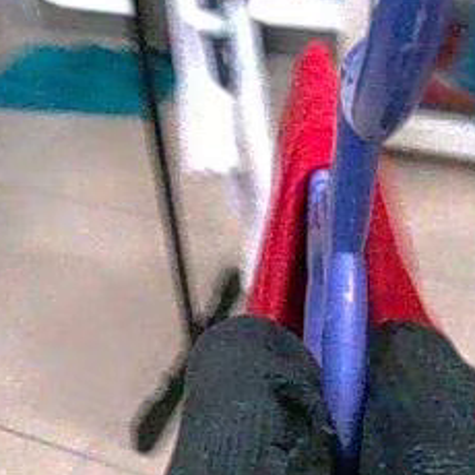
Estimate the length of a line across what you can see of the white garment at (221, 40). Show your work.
Real size ≈ 8.0 cm
Edges: (171, 46), (259, 36)
Size in the image = sqrt((259 - 171)^2 + (46 - 36)^2) = 89 px
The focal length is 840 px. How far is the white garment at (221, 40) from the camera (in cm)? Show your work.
Depth = focal length * real size / size in the image = 840 * 8.0 / 89 = 75.5 cm
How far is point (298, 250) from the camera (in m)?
0.13
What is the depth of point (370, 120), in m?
0.07
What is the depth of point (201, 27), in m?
0.71
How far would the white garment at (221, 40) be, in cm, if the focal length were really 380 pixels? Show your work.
Depth = focal length * real size / size in the image = 380 * 8.0 / 89 = 34.2 cm
